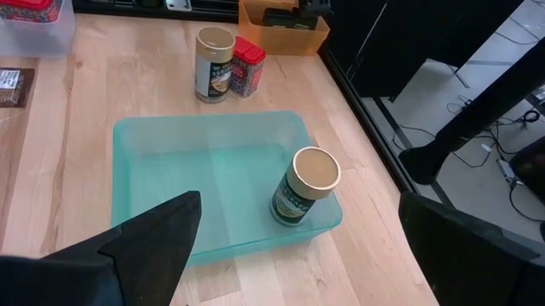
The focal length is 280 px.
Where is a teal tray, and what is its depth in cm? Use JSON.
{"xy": [220, 155], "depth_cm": 42.2}
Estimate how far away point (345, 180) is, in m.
0.456
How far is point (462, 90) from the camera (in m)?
2.452
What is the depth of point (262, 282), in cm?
33.3
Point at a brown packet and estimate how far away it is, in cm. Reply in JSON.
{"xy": [15, 76], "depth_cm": 40.7}
